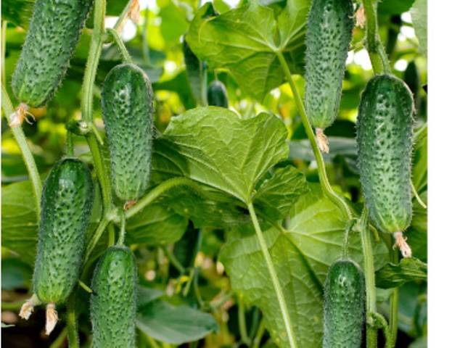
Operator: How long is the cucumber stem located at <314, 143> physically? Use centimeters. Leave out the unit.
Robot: 12.9
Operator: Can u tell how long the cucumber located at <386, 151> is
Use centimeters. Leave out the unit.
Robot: 10.2
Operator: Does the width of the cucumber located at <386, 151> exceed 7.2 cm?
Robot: No
